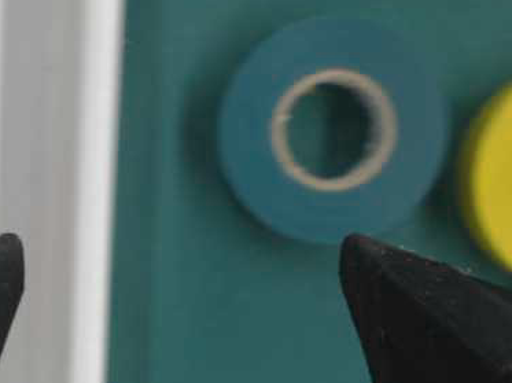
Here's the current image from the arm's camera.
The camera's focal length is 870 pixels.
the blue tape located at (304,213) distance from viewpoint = 27.5 cm.
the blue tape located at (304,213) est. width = 7.0 cm.
